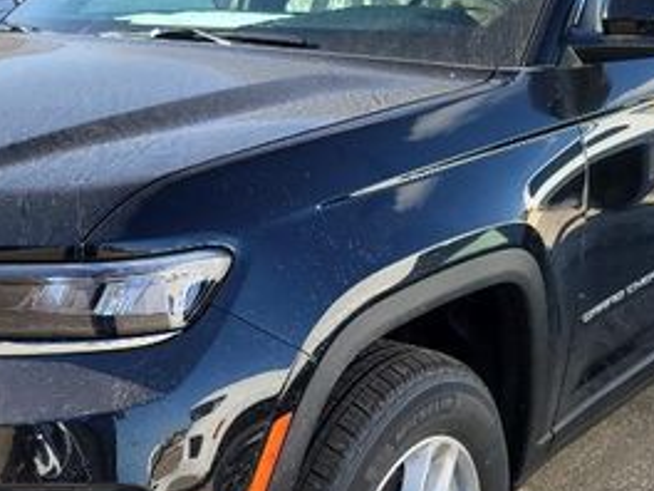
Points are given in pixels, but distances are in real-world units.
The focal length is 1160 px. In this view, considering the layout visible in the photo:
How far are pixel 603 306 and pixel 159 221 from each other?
4.77 feet

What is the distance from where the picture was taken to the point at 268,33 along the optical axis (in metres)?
2.90

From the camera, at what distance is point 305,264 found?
187 centimetres

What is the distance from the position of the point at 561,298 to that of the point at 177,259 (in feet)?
3.78

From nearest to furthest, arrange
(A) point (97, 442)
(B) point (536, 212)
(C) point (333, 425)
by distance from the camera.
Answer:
(A) point (97, 442) → (C) point (333, 425) → (B) point (536, 212)

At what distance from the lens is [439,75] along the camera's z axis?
2574 millimetres

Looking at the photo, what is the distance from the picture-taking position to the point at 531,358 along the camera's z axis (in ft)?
8.32

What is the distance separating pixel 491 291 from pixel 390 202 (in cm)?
47

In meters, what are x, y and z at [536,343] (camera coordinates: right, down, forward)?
(0.44, 0.21, 2.53)

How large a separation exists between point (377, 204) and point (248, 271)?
1.19 feet

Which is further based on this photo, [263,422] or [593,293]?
[593,293]

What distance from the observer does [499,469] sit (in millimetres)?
2426

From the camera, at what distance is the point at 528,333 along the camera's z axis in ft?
8.25

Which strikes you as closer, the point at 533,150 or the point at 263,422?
the point at 263,422

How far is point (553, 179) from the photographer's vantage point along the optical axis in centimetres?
255

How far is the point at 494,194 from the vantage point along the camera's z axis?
234cm

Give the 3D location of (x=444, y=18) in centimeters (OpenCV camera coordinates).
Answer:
(26, -52, 278)

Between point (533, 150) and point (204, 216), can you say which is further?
point (533, 150)

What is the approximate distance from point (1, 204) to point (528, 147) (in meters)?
1.19

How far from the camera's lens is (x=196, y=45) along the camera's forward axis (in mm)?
2861

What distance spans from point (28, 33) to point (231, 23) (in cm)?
63

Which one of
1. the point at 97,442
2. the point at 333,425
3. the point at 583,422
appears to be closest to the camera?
the point at 97,442

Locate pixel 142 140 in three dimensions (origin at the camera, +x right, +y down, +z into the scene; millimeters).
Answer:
(-315, -180, 1970)
